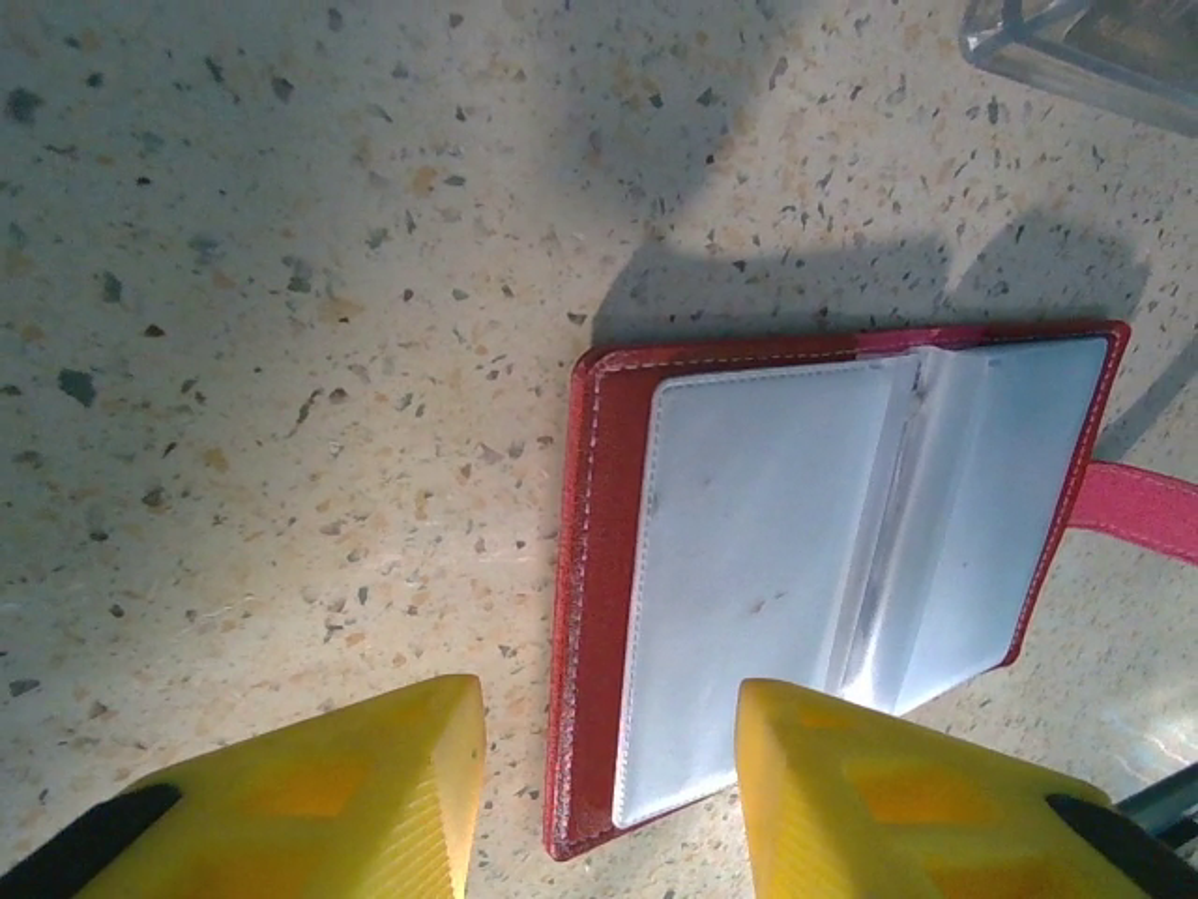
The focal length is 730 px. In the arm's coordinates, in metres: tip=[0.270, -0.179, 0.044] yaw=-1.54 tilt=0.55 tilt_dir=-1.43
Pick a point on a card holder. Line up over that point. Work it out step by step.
Card holder: at (826, 544)
Going straight down, the gripper lands at: (498, 582)
Gap right in the picture: about 0.066 m
Gap up in the picture: about -0.008 m (measured in the arm's xy plane; from this camera angle, the point appears above the landing spot)
Picture right, in the arm's axes = (cos(yaw), sin(yaw)) = (cos(-1.54), sin(-1.54)) = (0.031, -1.000)
Picture up, in the arm's axes = (-sin(yaw), cos(yaw)) = (1.000, 0.031)
Move = gap right * picture right + gap up * picture up = 0.066 * (0.031, -1.000) + (-0.008) * (1.000, 0.031) = (-0.006, -0.066) m
Goal = tip + move = (0.270, -0.179) + (-0.006, -0.066) = (0.264, -0.245) m
Distance to move = sqrt((-0.006)^2 + (-0.066)^2) = 0.066 m
Lined up to begin with (within 0.02 m)? 0.066 >= 0.02, so no
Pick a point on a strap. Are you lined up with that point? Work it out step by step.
Strap: at (1146, 510)
Going straight down, the gripper lands at: (498, 582)
Gap right in the picture: about 0.188 m
Gap up in the picture: about -0.030 m (measured in the arm's xy plane; from this camera angle, the point appears above the landing spot)
Picture right, in the arm's axes = (cos(yaw), sin(yaw)) = (cos(-1.54), sin(-1.54)) = (0.031, -1.000)
Picture up, in the arm's axes = (-sin(yaw), cos(yaw)) = (1.000, 0.031)
Move = gap right * picture right + gap up * picture up = 0.188 * (0.031, -1.000) + (-0.030) * (1.000, 0.031) = (-0.024, -0.189) m
Goal = tip + move = (0.270, -0.179) + (-0.024, -0.189) = (0.246, -0.368) m
Distance to move = sqrt((-0.024)^2 + (-0.189)^2) = 0.191 m
Lined up (within 0.02 m)? 0.191 >= 0.02, so no
